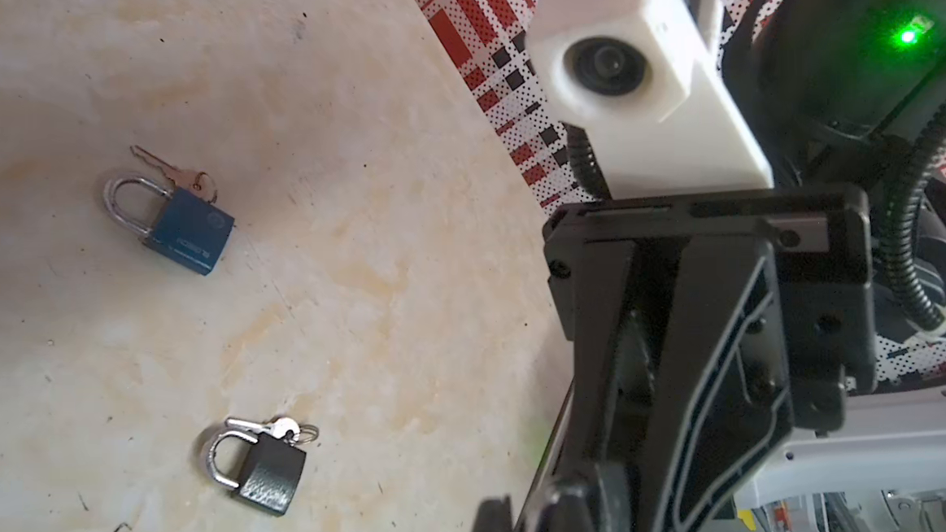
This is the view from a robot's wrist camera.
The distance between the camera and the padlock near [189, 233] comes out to 301mm.
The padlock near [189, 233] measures 34mm across.
